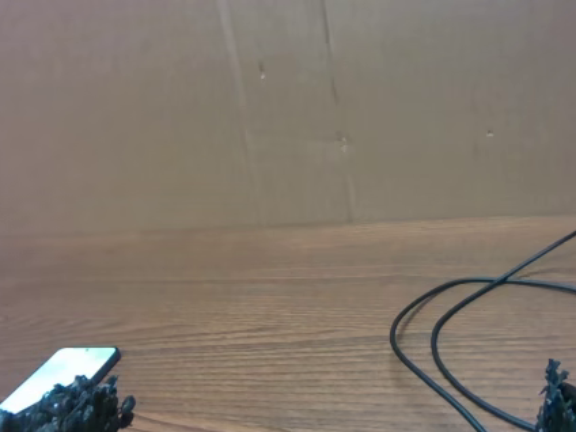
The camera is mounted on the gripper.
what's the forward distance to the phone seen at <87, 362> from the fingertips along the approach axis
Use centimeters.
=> Something like 26.5 centimeters.
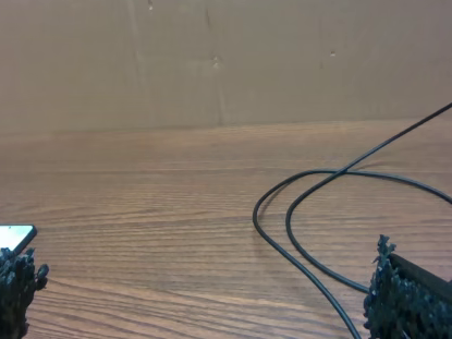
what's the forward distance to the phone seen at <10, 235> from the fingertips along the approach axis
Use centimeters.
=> Something like 26.8 centimeters.
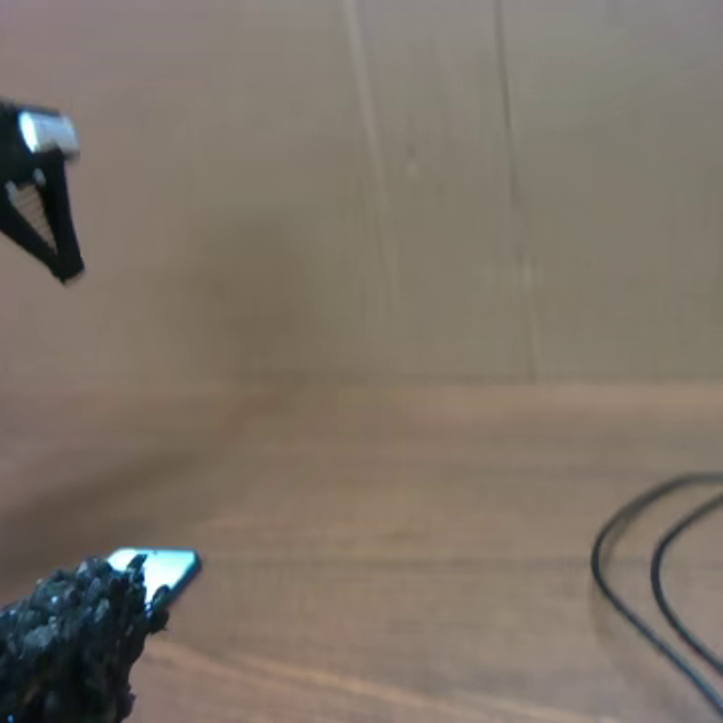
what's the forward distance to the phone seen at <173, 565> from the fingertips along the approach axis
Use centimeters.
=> Something like 27.7 centimeters.
